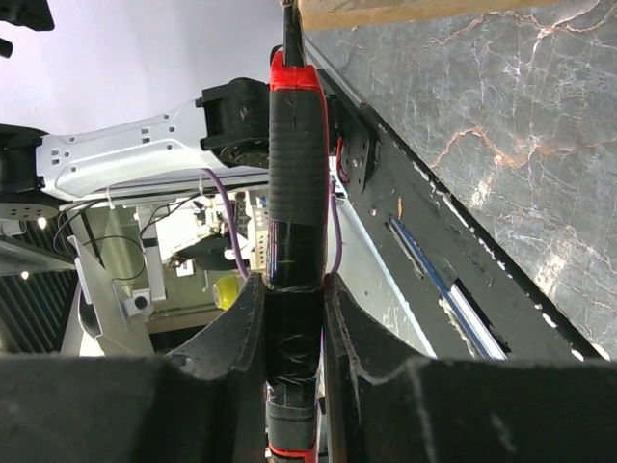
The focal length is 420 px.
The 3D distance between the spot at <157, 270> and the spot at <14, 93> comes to thirty-nine centimetres.
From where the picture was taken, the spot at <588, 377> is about three centimetres away.
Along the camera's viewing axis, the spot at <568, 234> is nineteen centimetres out.
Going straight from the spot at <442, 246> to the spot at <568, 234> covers eleven centimetres.
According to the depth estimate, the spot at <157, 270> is eighty-five centimetres from the camera.
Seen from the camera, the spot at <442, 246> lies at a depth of thirty-one centimetres.
